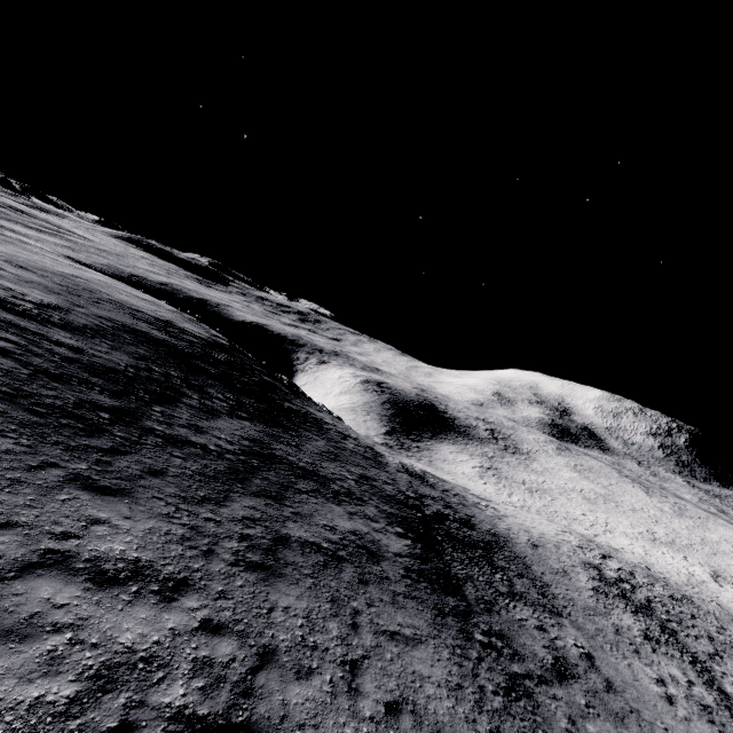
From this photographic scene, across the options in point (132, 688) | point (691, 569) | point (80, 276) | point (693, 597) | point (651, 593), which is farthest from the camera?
point (691, 569)

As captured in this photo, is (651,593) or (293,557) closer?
(293,557)

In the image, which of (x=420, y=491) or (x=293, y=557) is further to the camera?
(x=420, y=491)

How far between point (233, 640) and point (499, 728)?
7.15 m

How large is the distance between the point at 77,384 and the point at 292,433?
10.9 m

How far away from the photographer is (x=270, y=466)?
15.6 meters

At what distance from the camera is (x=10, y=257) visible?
21531 millimetres

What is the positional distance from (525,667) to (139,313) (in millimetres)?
27509

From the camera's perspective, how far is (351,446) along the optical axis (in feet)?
86.8

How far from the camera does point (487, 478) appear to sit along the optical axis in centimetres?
6838

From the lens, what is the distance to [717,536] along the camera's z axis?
6469 centimetres

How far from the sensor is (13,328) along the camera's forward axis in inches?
523

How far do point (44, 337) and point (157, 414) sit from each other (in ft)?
17.6

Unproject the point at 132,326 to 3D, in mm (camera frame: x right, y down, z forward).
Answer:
(-13470, -2272, 21078)

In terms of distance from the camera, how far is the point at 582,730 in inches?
433

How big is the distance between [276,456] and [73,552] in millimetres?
10337

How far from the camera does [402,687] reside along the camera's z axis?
329 inches

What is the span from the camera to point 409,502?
22.8 metres

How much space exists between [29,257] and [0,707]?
29.0m

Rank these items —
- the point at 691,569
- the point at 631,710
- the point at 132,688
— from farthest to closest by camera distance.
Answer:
the point at 691,569, the point at 631,710, the point at 132,688

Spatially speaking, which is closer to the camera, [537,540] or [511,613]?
[511,613]

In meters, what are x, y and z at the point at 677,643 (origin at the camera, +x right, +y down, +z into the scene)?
(19.49, 17.33, 22.97)

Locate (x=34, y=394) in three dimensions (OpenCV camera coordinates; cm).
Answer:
(-944, 80, 1043)
